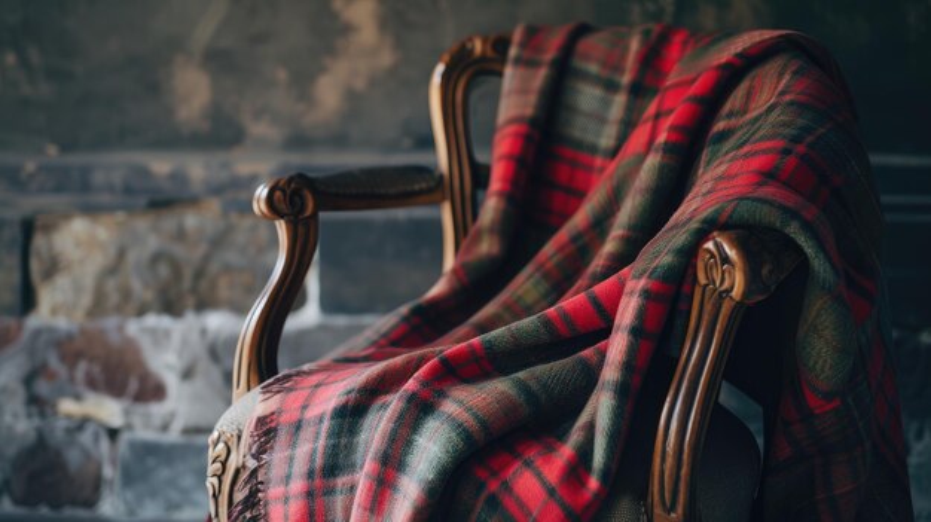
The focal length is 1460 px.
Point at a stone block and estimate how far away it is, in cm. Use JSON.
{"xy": [149, 262], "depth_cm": 254.6}
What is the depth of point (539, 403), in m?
1.624
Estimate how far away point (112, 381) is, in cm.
255.5
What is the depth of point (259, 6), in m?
2.471
